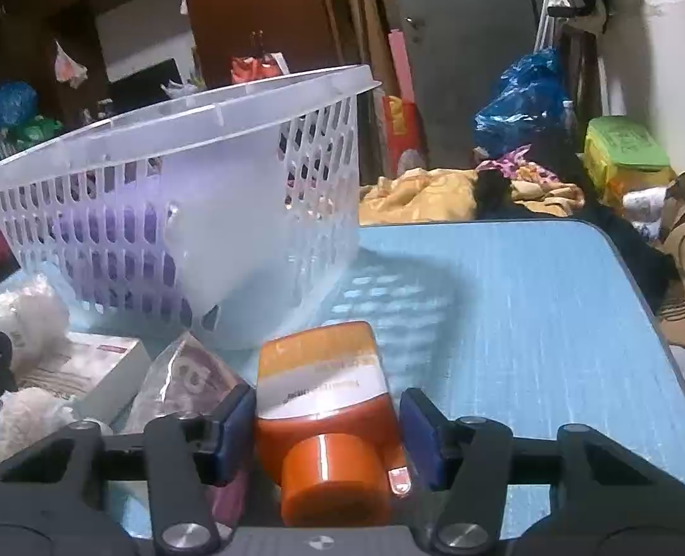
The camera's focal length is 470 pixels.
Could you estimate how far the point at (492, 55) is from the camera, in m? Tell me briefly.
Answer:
Roughly 2.31 meters.
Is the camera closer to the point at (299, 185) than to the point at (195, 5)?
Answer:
Yep
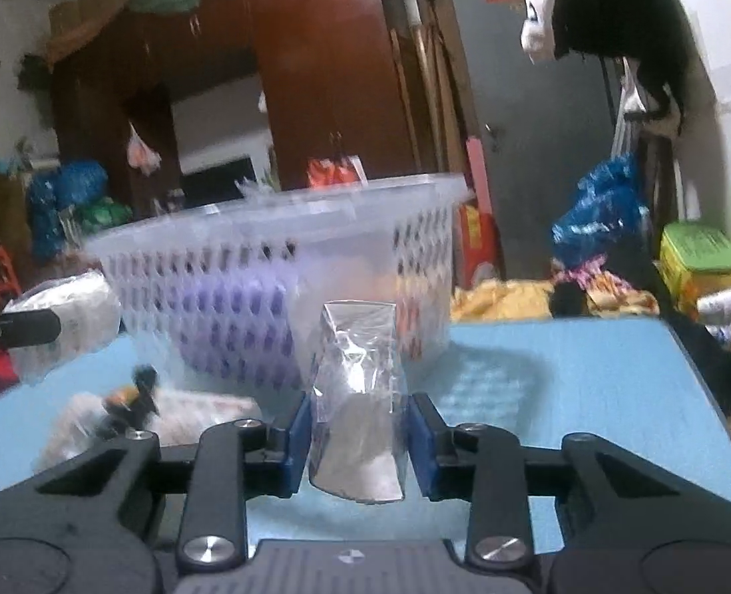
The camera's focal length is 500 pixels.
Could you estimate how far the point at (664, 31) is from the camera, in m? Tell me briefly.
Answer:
Roughly 0.97 meters.
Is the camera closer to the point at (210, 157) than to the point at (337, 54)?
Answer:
Nope
